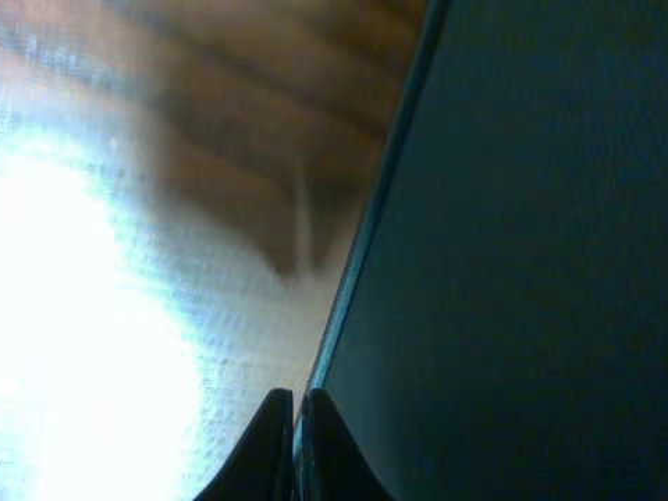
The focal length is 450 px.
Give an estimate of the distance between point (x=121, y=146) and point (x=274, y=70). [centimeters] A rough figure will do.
4 centimeters.
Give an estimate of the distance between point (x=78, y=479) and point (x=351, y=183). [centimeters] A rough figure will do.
11 centimeters.
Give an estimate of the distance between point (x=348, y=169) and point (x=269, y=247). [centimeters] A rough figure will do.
3 centimeters.
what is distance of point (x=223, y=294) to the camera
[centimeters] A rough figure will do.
11 centimeters.
